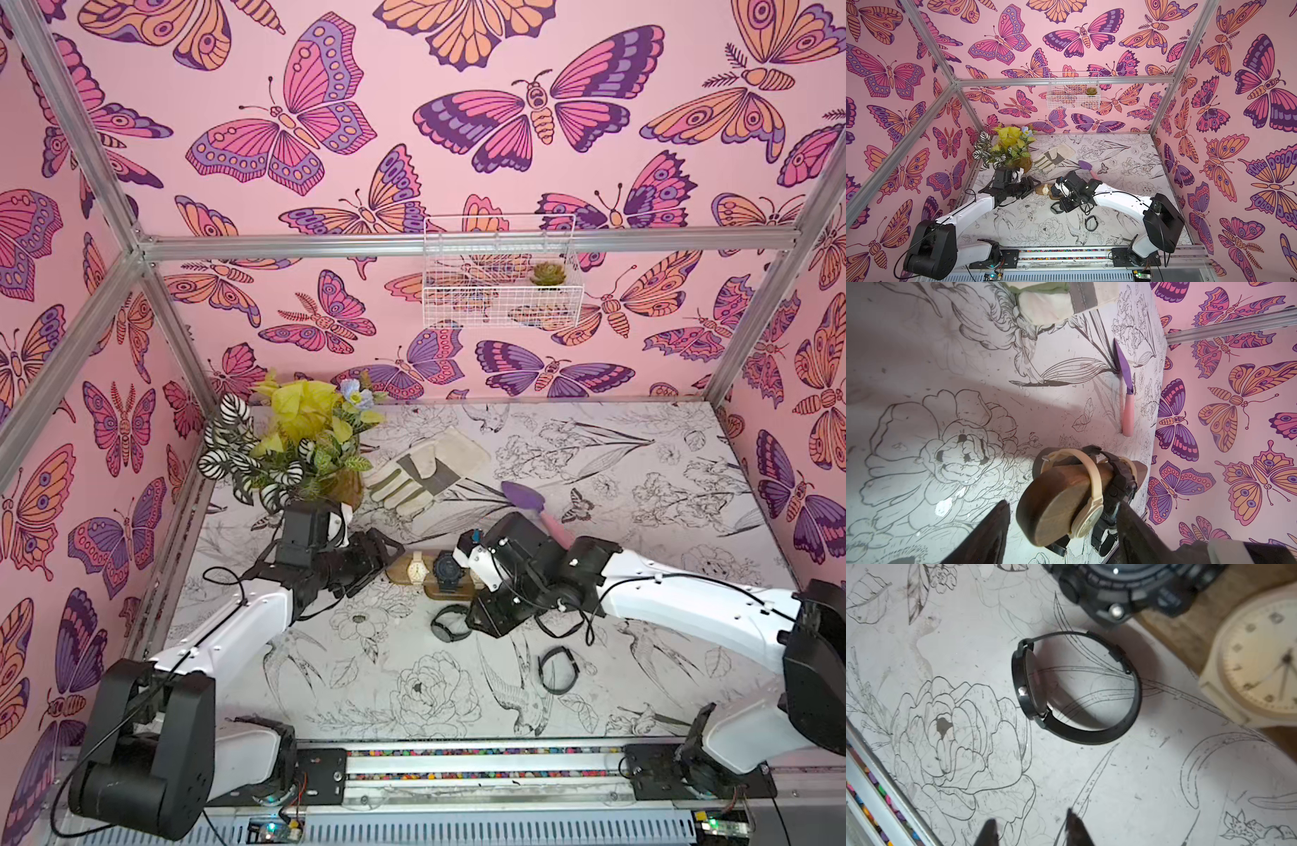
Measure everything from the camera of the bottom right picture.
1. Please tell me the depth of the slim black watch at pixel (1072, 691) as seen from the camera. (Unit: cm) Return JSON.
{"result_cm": 18.5}
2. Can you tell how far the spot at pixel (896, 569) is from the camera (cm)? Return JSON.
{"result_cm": 20.5}
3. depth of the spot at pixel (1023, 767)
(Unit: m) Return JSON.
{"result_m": 0.203}
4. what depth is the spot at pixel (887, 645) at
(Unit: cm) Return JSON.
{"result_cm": 21.9}
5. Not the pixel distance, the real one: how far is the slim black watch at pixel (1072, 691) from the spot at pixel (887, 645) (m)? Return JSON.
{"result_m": 0.161}
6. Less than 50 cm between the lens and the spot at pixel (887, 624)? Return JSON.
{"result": true}
